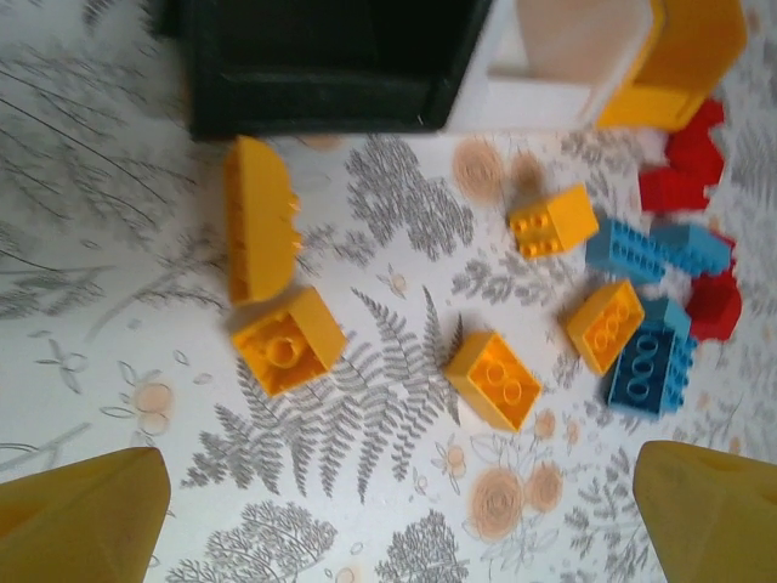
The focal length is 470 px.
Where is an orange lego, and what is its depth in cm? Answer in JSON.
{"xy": [483, 371], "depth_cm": 24.8}
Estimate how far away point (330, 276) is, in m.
0.229
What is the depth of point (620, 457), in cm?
33.5
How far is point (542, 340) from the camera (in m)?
0.302
